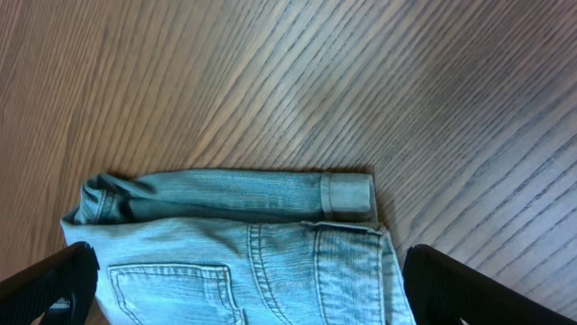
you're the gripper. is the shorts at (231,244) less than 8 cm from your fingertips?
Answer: no
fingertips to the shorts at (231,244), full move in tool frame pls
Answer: 1.4 cm to the left; 10.3 cm down; 12.1 cm forward
